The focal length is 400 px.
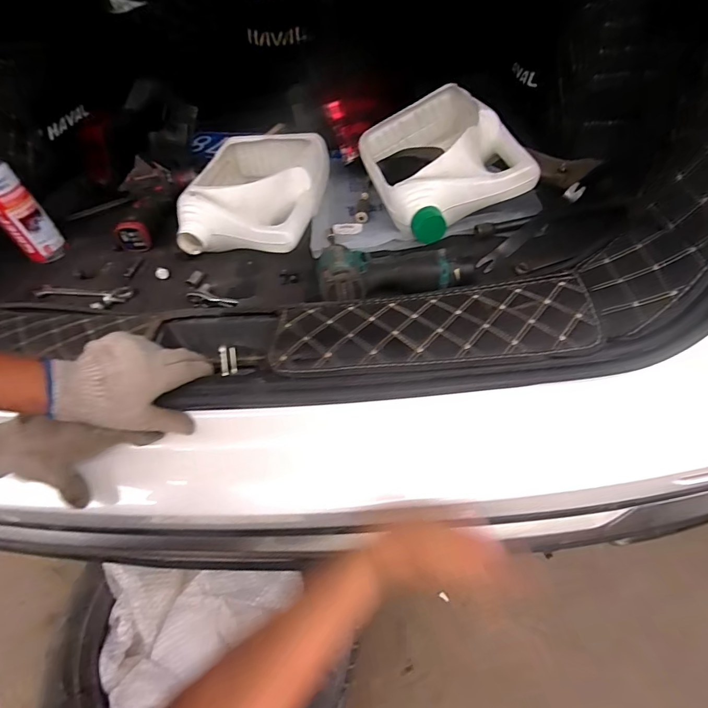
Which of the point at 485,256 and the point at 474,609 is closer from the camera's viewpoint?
the point at 485,256

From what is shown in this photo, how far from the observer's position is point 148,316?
52.2 centimetres

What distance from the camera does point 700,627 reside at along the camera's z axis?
2.825ft

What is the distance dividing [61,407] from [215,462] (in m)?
0.159

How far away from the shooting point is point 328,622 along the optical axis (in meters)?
0.339

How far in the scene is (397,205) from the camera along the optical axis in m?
0.595

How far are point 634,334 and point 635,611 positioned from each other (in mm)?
819

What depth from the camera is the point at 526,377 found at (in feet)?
1.358

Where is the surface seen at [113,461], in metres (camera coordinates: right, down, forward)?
(-0.276, 0.123, 0.457)

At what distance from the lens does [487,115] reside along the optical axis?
0.609 m

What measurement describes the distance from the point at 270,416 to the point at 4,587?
45.91 inches

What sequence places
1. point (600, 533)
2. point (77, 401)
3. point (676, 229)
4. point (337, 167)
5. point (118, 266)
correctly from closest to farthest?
point (77, 401)
point (676, 229)
point (600, 533)
point (118, 266)
point (337, 167)

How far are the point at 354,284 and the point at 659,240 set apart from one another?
1.141ft

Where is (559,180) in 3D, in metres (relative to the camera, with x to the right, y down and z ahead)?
(0.355, -0.298, 0.688)

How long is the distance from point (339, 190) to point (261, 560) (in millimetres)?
658

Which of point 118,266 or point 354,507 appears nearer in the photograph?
point 354,507

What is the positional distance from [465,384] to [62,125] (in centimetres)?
104.4

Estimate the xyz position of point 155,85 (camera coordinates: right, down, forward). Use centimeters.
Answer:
(-39.9, -54.0, 80.3)

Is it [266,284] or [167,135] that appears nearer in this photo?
[266,284]

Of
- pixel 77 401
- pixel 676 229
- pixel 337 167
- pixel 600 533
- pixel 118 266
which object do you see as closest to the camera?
pixel 77 401

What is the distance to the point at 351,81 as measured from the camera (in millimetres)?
907

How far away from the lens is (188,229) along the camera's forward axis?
23.84 inches

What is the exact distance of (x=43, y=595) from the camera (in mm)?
1045
